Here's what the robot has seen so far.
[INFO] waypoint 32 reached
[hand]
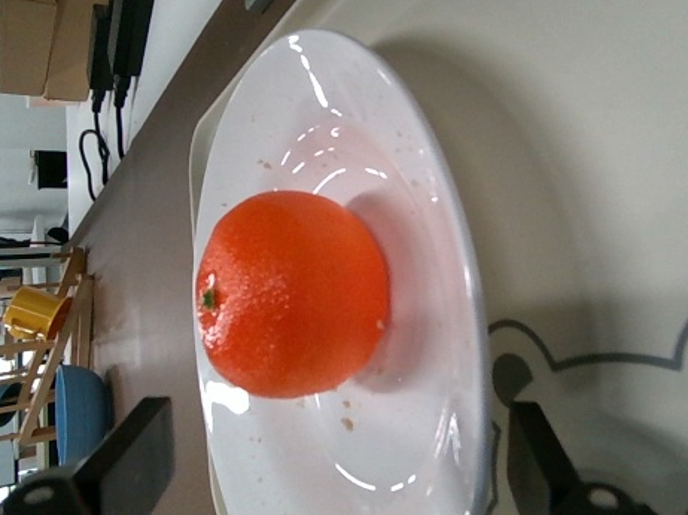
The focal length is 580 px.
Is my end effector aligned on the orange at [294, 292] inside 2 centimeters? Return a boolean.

False

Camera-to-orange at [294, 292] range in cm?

Around 18 centimeters.

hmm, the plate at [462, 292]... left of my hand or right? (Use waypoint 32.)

Right.

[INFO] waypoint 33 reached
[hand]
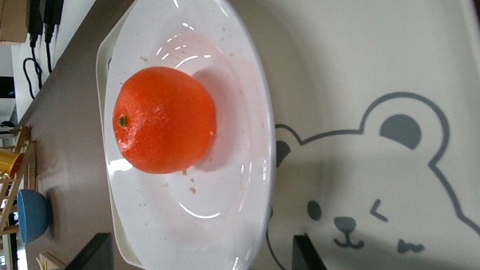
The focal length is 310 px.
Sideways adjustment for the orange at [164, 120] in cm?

Left 3 centimeters.

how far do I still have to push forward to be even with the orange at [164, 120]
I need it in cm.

Around 3 centimeters.

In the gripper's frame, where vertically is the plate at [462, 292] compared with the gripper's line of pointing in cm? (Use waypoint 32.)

Up 4 centimeters.

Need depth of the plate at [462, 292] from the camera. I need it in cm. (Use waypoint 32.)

Around 14 centimeters.

